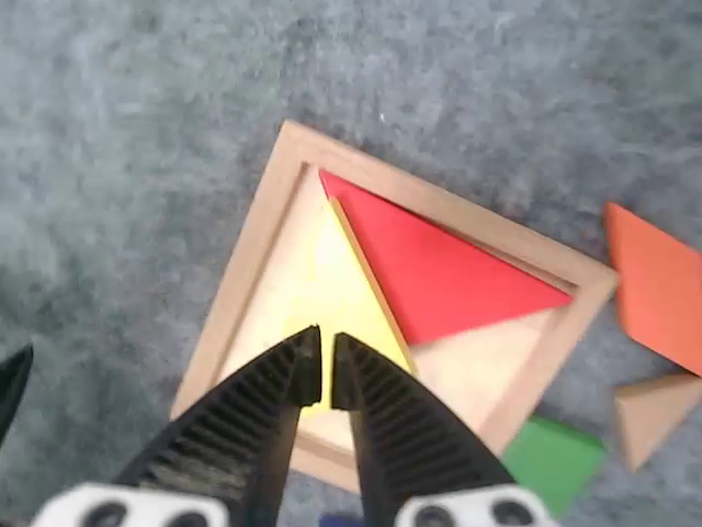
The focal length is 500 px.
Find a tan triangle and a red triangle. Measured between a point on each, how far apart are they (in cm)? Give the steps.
Tan triangle: at (656, 417), depth ≈ 18.8 cm
Red triangle: at (439, 269), depth ≈ 17.0 cm
Difference in the image plane ≈ 10.2 cm
Depth difference = 18.8 - 17.0 = 1.8 cm
Distance = √(difference in the image plane² + depth difference²) = √(10.2² + 1.8²) = 10.4 cm
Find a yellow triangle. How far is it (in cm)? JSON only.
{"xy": [318, 275], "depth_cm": 16.6}
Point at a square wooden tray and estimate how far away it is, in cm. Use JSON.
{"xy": [244, 264], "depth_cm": 17.8}
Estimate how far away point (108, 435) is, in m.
0.21
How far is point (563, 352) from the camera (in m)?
0.18
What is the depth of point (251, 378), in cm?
10.4
